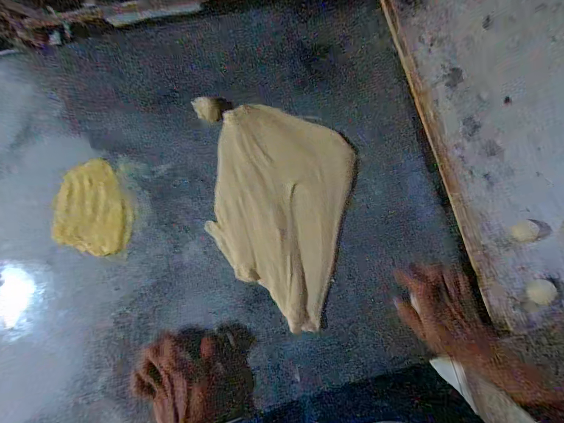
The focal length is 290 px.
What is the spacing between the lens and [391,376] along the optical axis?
0.388 metres

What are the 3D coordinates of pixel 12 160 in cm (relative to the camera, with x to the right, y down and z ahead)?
(-43.9, -8.4, 47.3)

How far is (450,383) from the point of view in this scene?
0.373 m

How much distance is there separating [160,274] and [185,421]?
18.5 cm

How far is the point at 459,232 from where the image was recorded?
44.4 centimetres

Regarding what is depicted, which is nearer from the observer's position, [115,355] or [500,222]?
[115,355]

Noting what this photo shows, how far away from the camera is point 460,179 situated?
457 millimetres

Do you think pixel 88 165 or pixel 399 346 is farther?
pixel 88 165

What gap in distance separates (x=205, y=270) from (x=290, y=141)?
23.8cm

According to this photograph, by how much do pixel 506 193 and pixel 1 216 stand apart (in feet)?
2.524

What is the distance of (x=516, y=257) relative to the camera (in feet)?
1.421

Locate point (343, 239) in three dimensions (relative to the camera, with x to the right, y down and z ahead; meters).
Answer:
(0.095, 0.043, 0.445)

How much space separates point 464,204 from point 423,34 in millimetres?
307

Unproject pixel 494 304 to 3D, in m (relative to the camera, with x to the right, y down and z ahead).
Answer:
(0.312, 0.136, 0.426)

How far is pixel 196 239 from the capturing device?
43.4 cm

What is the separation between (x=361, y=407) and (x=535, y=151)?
47.3cm

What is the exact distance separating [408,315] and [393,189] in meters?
0.191

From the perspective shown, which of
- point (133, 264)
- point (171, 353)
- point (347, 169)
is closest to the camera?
point (171, 353)

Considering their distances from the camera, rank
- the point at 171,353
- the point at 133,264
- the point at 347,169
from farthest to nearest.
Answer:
1. the point at 347,169
2. the point at 133,264
3. the point at 171,353

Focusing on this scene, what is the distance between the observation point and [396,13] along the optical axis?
1.711 ft

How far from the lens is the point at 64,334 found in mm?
404

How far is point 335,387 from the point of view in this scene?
38.4 cm
